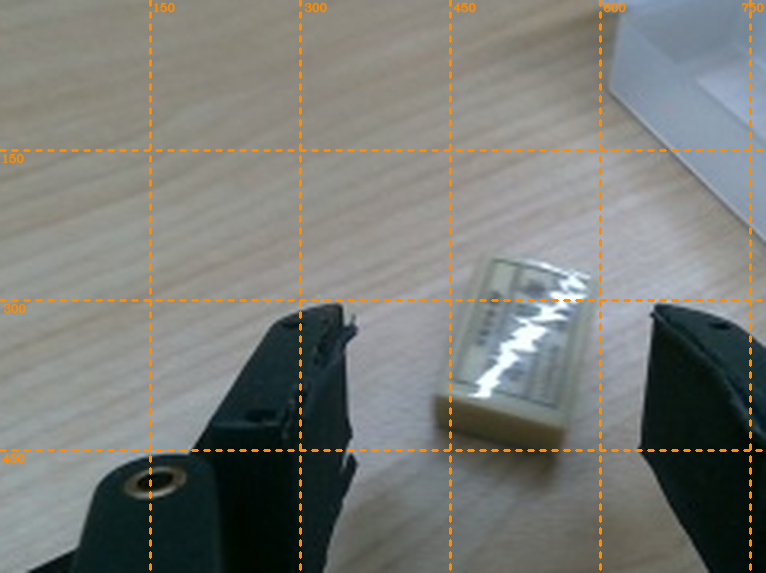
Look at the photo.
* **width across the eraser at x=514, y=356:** 2cm
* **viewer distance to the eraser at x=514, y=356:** 12cm
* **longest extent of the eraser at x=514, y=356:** 3cm
